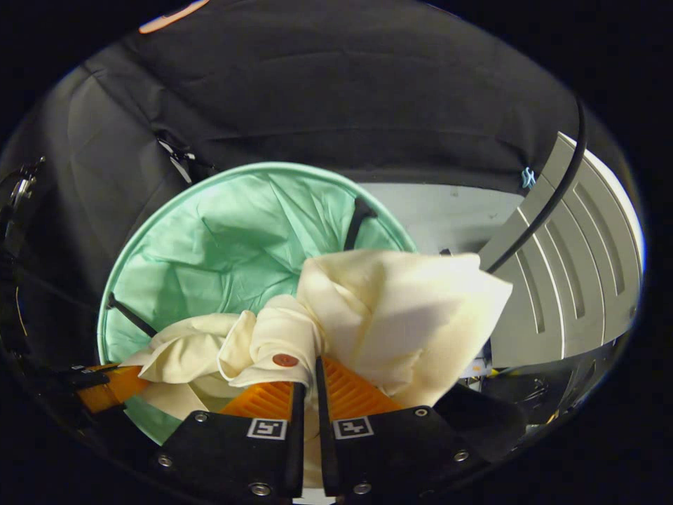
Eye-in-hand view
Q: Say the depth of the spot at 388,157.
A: 83 cm.
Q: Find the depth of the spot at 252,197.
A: 26 cm.
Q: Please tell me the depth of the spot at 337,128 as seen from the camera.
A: 70 cm.
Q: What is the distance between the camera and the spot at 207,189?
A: 25 cm.
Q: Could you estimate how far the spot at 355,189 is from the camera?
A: 19 cm.
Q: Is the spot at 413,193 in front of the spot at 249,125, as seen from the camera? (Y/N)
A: N.
